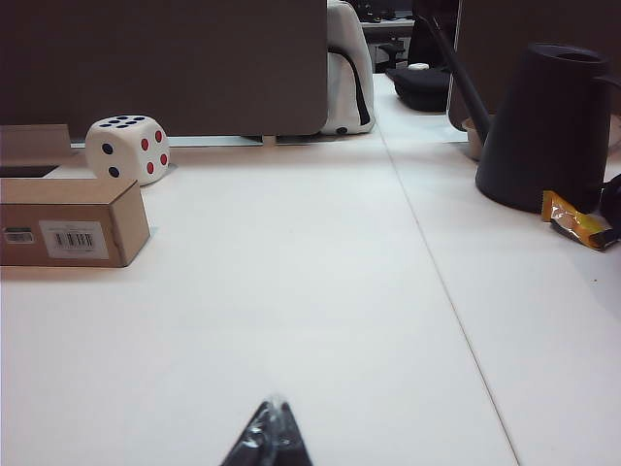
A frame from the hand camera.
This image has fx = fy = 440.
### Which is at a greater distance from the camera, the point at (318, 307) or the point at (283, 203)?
the point at (283, 203)

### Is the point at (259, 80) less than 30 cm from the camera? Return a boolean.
false

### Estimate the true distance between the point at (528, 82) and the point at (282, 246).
about 32.7 cm

